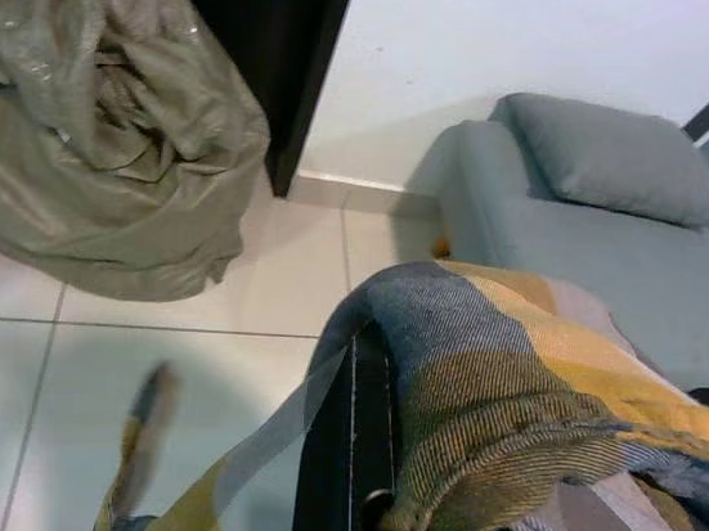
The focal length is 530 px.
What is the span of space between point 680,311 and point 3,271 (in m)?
1.21

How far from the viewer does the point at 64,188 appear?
77.5 cm

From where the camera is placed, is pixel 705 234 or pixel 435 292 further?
pixel 705 234

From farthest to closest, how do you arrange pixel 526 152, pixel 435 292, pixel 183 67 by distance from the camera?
pixel 526 152
pixel 183 67
pixel 435 292

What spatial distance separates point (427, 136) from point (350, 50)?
0.846 ft

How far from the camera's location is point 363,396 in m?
0.08

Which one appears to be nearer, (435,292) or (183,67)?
(435,292)

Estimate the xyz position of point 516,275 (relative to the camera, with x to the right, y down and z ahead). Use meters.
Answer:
(0.042, 0.003, 0.133)

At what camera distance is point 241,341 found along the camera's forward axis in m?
0.99

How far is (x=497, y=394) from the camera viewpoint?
0.07 meters

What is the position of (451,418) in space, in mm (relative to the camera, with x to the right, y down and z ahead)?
(13, 20, 68)

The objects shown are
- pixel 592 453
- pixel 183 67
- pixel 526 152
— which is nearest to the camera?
pixel 592 453

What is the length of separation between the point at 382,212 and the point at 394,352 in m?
1.18

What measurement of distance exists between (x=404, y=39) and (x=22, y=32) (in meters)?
0.57

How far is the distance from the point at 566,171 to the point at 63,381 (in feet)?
3.00

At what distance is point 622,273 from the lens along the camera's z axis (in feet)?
2.90

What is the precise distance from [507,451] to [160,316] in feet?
3.26

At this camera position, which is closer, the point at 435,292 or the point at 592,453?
the point at 592,453

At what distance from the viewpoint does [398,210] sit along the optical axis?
4.115ft

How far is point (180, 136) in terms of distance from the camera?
0.74m

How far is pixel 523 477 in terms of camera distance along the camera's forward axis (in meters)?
0.06

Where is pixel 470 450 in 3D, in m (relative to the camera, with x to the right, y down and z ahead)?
(0.014, 0.023, 0.064)

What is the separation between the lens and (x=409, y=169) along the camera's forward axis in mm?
1158
